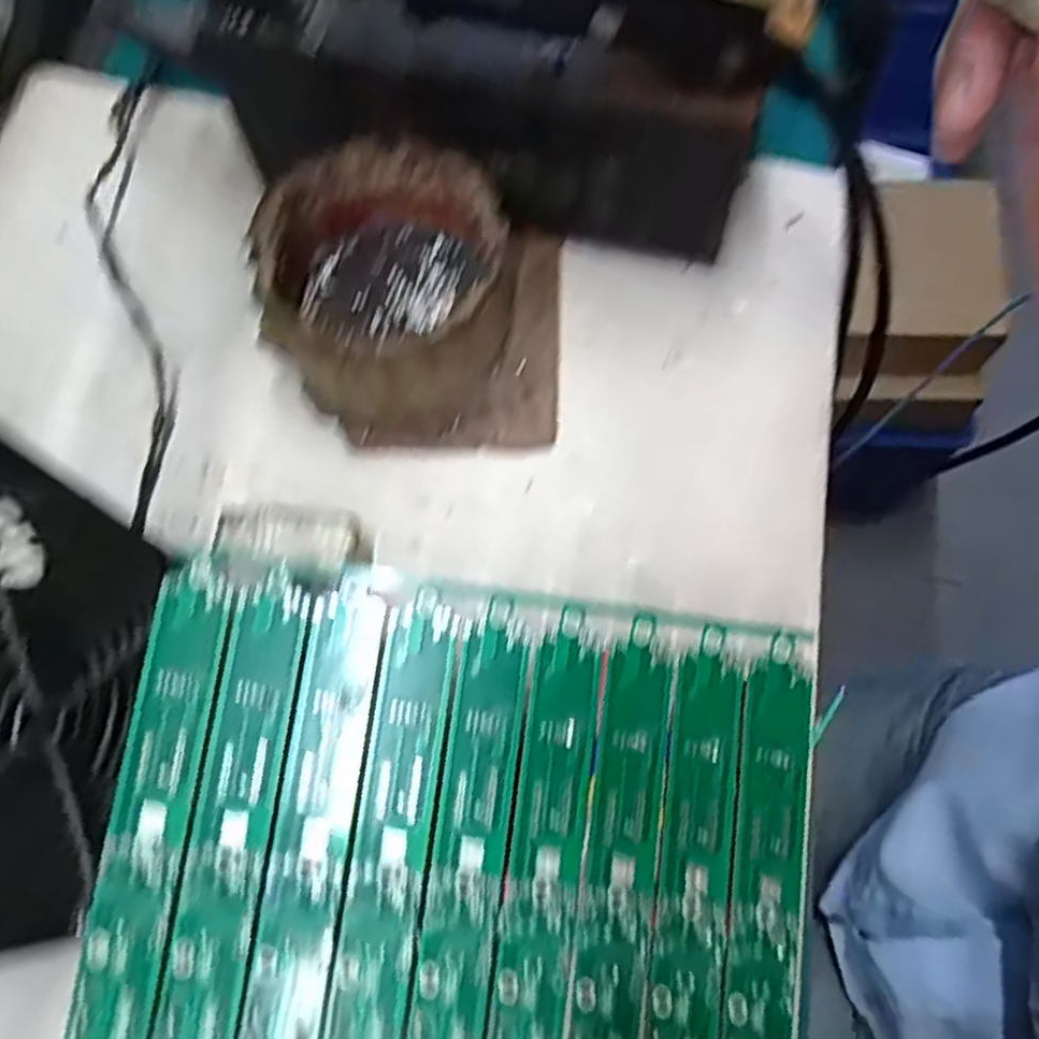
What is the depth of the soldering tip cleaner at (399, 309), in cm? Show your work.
Opposite edges: (391, 141), (391, 444)
Real size ≈ 10.6 cm
Apparent size = 444 - 141 = 303 px
Focal length ≈ 800 px
Distance from the camera = focal length * real size / apparent size = 800 * 10.6 / 303 = 28.0 cm
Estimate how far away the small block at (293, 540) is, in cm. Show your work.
Opposite edges: (215, 527), (373, 543)
Real size ≈ 5.3 cm
Apparent size = sqrt((373 - 215)^2 + (543 - 527)^2) = 159 px
Distance from the camera = focal length * real size / apparent size = 800 * 5.3 / 159 = 26.7 cm
